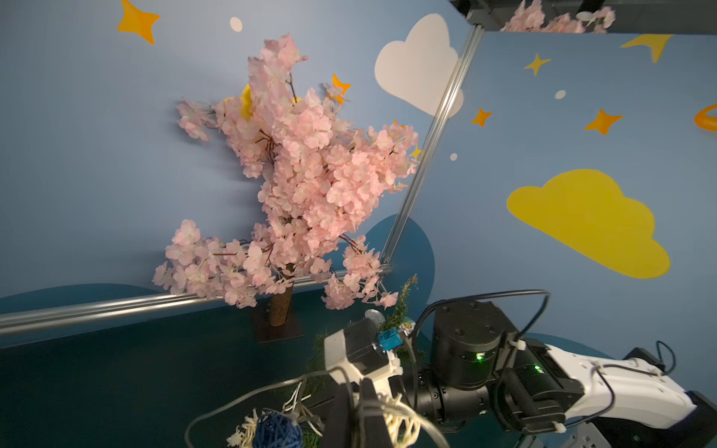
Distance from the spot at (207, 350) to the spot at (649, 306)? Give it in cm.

103.6

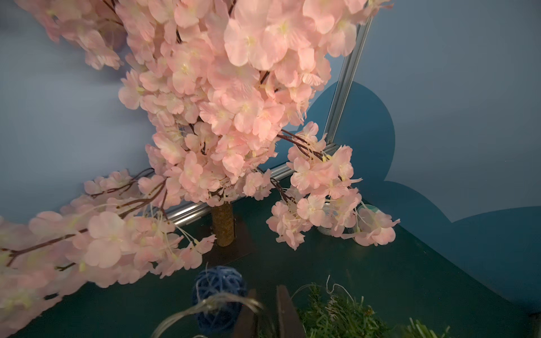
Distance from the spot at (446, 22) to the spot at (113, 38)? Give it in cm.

64.2

